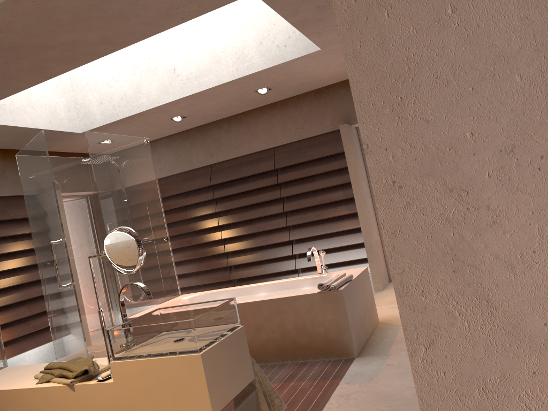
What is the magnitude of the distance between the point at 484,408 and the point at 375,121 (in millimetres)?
617

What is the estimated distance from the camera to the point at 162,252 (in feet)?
16.0

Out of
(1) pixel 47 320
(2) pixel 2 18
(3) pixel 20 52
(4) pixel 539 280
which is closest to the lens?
(4) pixel 539 280

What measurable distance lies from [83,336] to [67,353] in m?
0.54

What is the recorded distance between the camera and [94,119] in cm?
534

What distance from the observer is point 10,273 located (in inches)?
214

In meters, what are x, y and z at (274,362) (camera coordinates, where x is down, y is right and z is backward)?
(1.21, 0.00, -3.65)

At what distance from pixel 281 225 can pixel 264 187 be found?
564 mm

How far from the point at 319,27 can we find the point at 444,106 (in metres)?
3.07

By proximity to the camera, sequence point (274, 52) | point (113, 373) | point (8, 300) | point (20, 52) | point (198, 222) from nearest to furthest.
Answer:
point (113, 373) → point (20, 52) → point (274, 52) → point (8, 300) → point (198, 222)

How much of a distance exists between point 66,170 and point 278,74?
248 centimetres

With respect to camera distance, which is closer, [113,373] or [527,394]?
[527,394]

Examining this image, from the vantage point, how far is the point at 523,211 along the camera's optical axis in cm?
90

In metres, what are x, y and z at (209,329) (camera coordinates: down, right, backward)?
(0.47, -0.24, -1.80)

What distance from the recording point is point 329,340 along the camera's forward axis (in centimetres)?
347

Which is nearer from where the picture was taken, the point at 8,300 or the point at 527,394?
the point at 527,394

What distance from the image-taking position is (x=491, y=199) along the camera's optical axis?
918 mm

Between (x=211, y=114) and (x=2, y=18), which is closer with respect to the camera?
(x=2, y=18)

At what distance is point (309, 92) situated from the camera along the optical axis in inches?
236

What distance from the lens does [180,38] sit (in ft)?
15.9

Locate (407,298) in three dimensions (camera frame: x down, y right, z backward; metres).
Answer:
(0.19, 0.28, -0.99)

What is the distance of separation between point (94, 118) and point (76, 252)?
1.52 m

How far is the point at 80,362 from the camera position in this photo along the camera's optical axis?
2.22 meters
